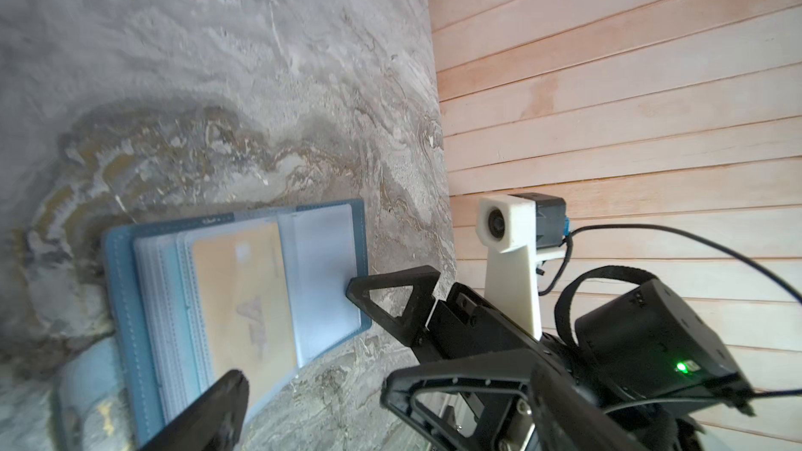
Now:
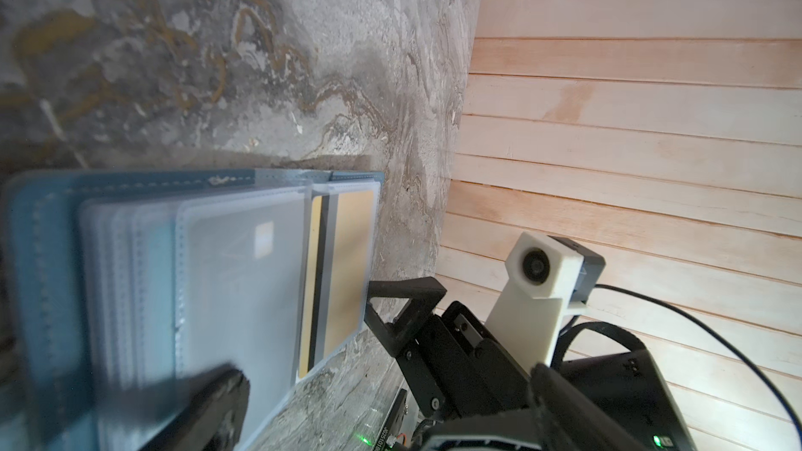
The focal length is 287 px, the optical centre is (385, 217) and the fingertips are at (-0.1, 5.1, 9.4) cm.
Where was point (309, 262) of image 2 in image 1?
[286, 267]
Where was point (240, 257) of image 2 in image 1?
[226, 263]
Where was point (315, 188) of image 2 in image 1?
[280, 217]
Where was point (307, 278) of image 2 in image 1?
[288, 280]
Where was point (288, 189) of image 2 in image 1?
[258, 219]
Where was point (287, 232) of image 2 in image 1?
[259, 246]
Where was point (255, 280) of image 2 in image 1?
[241, 278]
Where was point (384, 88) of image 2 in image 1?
[337, 138]
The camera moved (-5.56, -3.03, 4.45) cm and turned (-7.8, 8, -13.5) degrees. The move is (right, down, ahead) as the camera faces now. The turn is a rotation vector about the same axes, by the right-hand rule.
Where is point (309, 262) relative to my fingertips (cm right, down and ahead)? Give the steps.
Same point in image 1: (286, 267)
Lens distortion: small
Corrected for the turn = (286, 267) rotated by (7.8, -8, 13.5) degrees = (235, 199)
Parallax in x = 235 − 309 = -74 px
Pixels from centre = 235 − 385 = -150 px
Depth = (focal length × move right − pixels from centre × move ahead) ÷ parallax = (287 × (-5.56) − (-150) × 4.45) ÷ (-74) = (-1595.72 − (-667.5)) ÷ (-74) = -928.22 ÷ (-74) = 12.5 cm
Right of the camera ≈ -3.3 cm
Down from the camera ≈ 1.8 cm
Offset = (right, down, depth) − fingertips = (-3.3, 1.8, 12.5) − (-0.1, 5.1, 9.4) = (-3.2, -3.3, 3.1) cm
Between the fingers? no
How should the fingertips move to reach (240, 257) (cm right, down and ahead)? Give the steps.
Same point in image 1: (226, 263)
Lens distortion: small
Corrected for the turn = (226, 263) rotated by (7.8, -8, 13.5) degrees = (167, 180)
Parallax in y = 180 − 257 = -77 px
Pixels from centre = 180 − 217 = -37 px
Depth = (focal length × move down − pixels from centre × move ahead) ÷ parallax = (287 × (-3.03) − (-37) × 4.45) ÷ (-77) = (-869.61 − (-164.65)) ÷ (-77) = -704.96 ÷ (-77) = 9.2 cm
Right of the camera = (x − centre x) × depth ÷ focal length = (240 − 385) × 9.2 ÷ 287 = -4.6 cm
Down from the camera = (y − centre y) × depth ÷ focal length = (257 − 217) × 9.2 ÷ 287 = 1.3 cm
Offset = (right, down, depth) − fingertips = (-4.6, 1.3, 9.2) − (-0.1, 5.1, 9.4) = (-4.5, -3.8, -0.2) cm
Between the fingers? no
